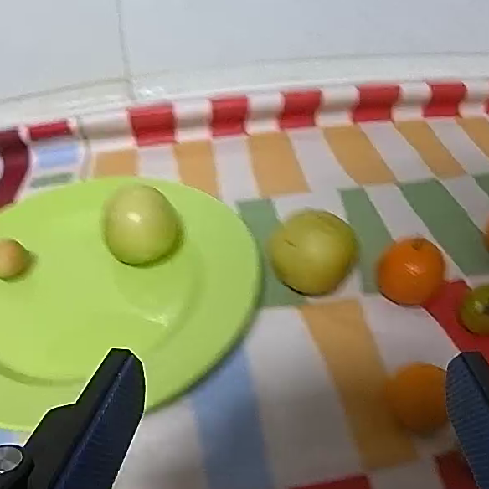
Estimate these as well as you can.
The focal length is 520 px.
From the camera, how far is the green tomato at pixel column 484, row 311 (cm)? about 26.2 centimeters
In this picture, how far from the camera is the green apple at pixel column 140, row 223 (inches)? about 11.8 inches
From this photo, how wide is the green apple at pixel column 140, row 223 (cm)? about 4.9 centimeters
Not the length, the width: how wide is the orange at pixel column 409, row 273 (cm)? about 3.7 centimeters
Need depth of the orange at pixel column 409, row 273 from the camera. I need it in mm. about 281 millimeters
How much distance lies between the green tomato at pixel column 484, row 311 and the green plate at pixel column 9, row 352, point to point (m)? about 0.265 meters
